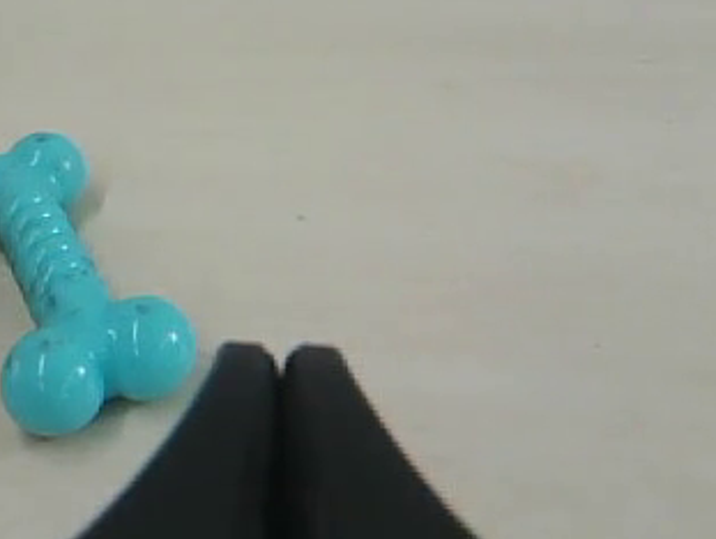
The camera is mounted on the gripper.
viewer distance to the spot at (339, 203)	44.3 centimetres.
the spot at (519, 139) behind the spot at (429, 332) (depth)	8.9 centimetres.
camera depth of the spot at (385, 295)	40.5 centimetres.
